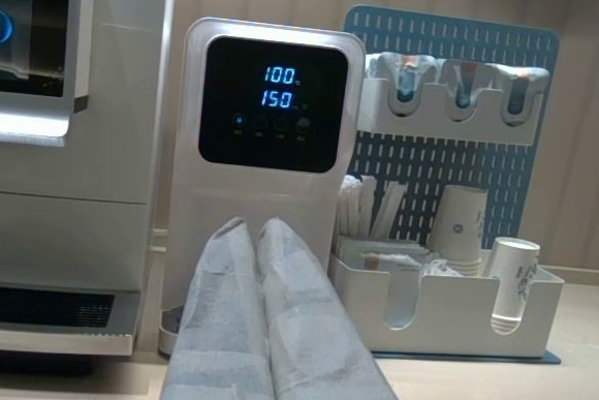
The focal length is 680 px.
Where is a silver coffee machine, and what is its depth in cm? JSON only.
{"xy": [14, 20], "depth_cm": 55.8}
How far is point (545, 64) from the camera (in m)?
0.87
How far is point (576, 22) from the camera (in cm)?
109.8
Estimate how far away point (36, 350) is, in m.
0.62
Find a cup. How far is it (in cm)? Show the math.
Pixel: (514, 254)
Edges: (493, 327), (520, 239)
Size in pixels = √((520 - 493)² + (327 - 239)²) = 92 px
Physical size ≈ 10.9 cm
Distance = focal length × physical size / size in pixels = 680 × 10.9 / 92 = 80.6 cm
